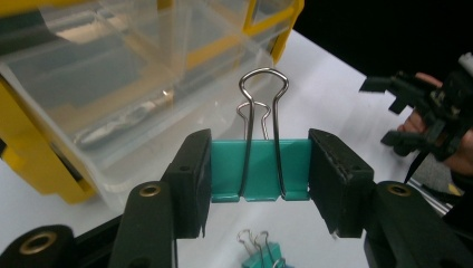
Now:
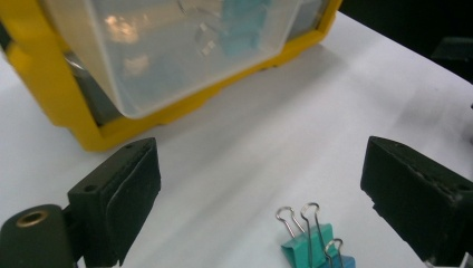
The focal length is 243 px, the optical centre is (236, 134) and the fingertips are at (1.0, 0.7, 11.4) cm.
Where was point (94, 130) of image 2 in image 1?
[76, 186]
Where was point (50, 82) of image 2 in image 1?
[40, 169]
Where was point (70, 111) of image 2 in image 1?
[57, 181]
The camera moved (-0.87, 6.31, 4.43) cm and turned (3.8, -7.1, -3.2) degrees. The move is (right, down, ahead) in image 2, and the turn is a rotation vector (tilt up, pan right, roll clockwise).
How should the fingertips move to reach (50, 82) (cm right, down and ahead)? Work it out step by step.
In image 1: (40, 169)
Lens distortion: small
With the camera's turn undone = (40, 169) rotated by (-3.8, 7.1, 3.2) degrees = (82, 172)
Disparity in y = 172 - 82 = 90 px
Pixels from centre = 172 - 134 = 38 px
Depth = (focal length * move down - pixels from centre * move ahead) / disparity = (243 * 6.31 - 38 * 4.43) / 90 = (1533.33 - 168.34) / 90 = 1364.99 / 90 = 15.2 cm
Right of the camera ≈ -11.8 cm
Down from the camera ≈ -3.3 cm
From the fingertips = (right, down, depth) - fingertips = (-11.8, -3.3, 15.2) - (1.0, 0.7, 11.4) = (-12.8, -4.0, 3.8) cm
If I closed now, would that point be between the fingertips? no
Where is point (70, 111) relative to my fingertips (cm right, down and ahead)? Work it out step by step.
In image 1: (57, 181)
Lens distortion: small
With the camera's turn undone = (57, 181) rotated by (-3.8, 7.1, 3.2) degrees = (95, 185)
Disparity in y = 185 - 111 = 74 px
Pixels from centre = 185 - 134 = 51 px
Depth = (focal length * move down - pixels from centre * move ahead) / disparity = (243 * 6.31 - 51 * 4.43) / 74 = (1533.33 - 225.93) / 74 = 1307.4 / 74 = 17.7 cm
Right of the camera = (x - centre x) * depth / focal length = (70 - 236) * 17.7 / 243 = -12.1 cm
Down from the camera = (y - centre y) * depth / focal length = (111 - 134) * 17.7 / 243 = -1.7 cm
From the fingertips = (right, down, depth) - fingertips = (-12.1, -1.7, 17.7) - (1.0, 0.7, 11.4) = (-13.1, -2.4, 6.3) cm
If I closed now, would that point be between the fingertips? no
